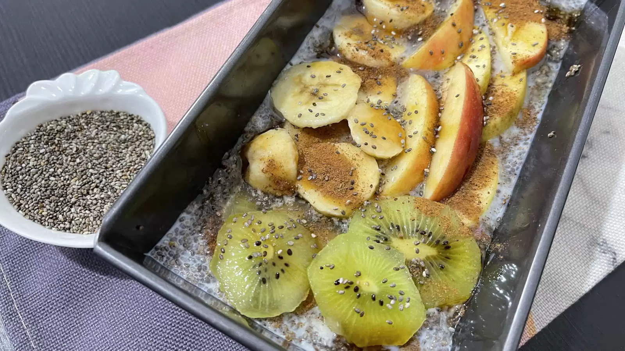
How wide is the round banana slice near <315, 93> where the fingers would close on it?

About 40 millimeters

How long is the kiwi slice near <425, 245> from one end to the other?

About 55 millimeters

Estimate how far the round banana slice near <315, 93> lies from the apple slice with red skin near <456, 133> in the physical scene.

About 65 millimeters

